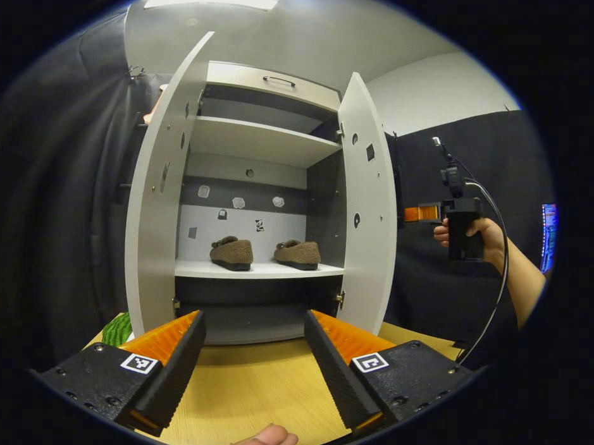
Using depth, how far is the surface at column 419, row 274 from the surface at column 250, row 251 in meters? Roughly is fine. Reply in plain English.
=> A string stretched from the surface at column 419, row 274 to the surface at column 250, row 251 would measure 0.89 m.
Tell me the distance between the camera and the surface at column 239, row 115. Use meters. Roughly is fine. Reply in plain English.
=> The distance from the camera to the surface at column 239, row 115 comes out to 0.64 m.
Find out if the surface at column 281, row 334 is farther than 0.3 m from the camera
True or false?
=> true
